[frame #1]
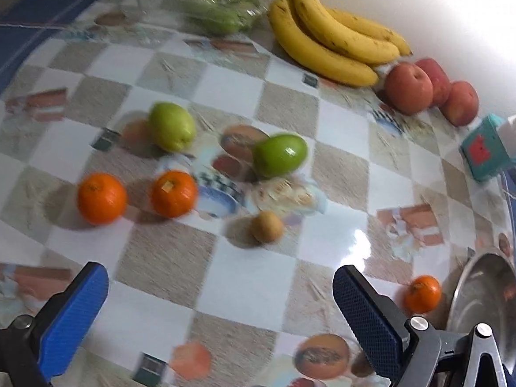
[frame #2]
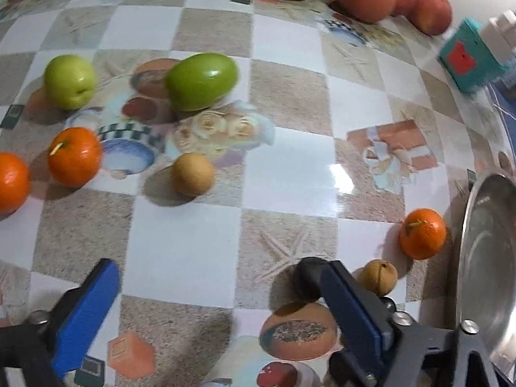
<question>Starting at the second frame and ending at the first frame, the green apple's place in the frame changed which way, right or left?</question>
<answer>right</answer>
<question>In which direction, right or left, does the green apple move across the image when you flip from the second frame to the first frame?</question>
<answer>right</answer>
